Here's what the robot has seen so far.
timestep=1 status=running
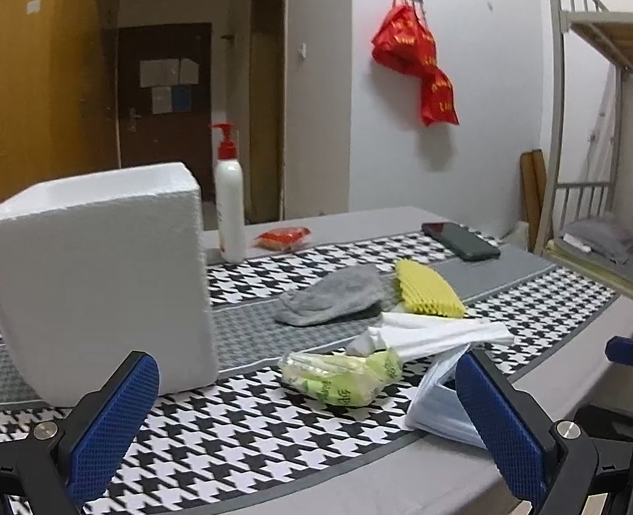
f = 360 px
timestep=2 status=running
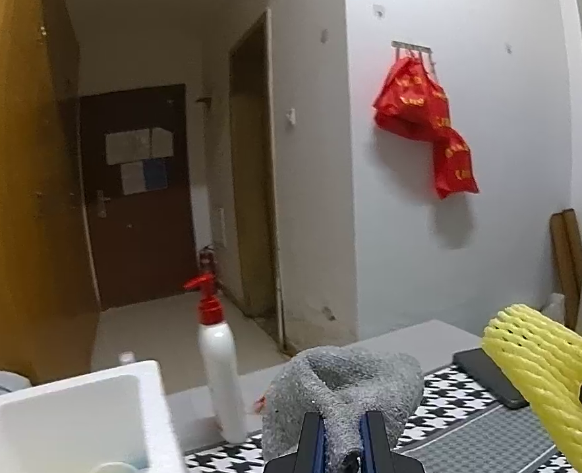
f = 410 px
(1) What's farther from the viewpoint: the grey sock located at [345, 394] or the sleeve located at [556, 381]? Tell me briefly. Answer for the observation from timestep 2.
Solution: The sleeve lies farther out.
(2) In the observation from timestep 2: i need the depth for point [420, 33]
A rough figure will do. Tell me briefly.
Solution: Estimated at 154 centimeters.
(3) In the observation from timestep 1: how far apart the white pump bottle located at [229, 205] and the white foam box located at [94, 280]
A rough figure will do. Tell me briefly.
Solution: roughly 29 centimeters
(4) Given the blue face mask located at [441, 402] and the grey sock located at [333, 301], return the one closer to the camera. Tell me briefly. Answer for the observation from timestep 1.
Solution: The blue face mask, I think.
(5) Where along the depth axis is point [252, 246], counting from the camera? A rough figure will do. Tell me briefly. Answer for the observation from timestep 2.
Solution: I'd say 301 centimeters.
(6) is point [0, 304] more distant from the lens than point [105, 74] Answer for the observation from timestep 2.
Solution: no
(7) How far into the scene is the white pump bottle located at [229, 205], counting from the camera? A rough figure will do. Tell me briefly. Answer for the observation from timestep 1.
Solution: About 48 centimeters.
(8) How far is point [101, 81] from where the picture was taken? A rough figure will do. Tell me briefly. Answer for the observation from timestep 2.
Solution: 341 centimeters.
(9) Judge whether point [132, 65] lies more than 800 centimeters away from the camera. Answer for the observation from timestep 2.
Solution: no
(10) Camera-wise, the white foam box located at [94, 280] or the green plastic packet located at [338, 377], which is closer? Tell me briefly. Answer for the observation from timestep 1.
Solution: Going with the white foam box.
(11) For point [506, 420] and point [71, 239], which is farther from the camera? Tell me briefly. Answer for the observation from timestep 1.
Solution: Point [71, 239] is the more distant one.
